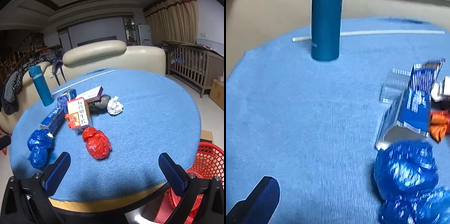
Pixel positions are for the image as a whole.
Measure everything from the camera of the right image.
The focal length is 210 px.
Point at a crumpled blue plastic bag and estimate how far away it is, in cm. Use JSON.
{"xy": [411, 188], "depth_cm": 17.7}
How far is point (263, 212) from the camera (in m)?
0.085
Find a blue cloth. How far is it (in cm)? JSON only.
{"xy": [306, 130], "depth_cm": 28.2}
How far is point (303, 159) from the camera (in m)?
0.245
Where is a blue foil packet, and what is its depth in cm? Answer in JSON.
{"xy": [413, 106], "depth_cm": 25.8}
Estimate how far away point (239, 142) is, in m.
0.247
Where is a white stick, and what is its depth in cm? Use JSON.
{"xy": [407, 31], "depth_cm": 65.9}
